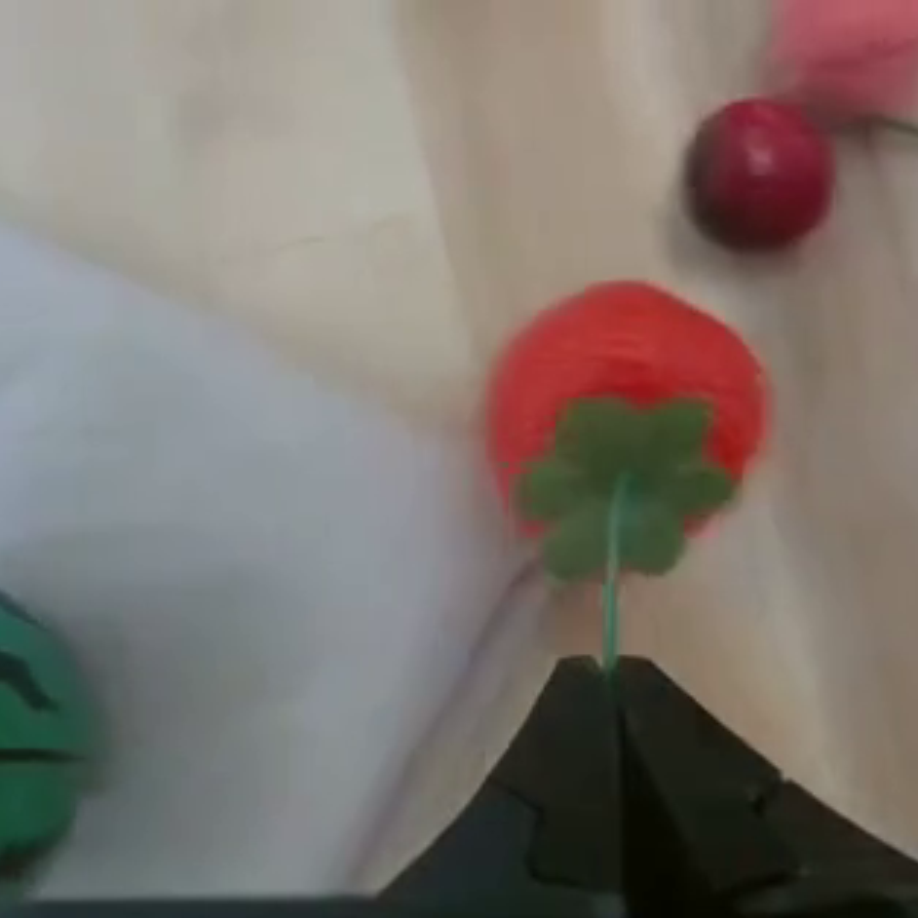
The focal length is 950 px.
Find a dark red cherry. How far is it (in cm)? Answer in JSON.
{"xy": [758, 171], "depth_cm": 14.8}
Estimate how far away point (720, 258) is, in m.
0.166
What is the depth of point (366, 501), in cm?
15.4
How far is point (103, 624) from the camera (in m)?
0.159
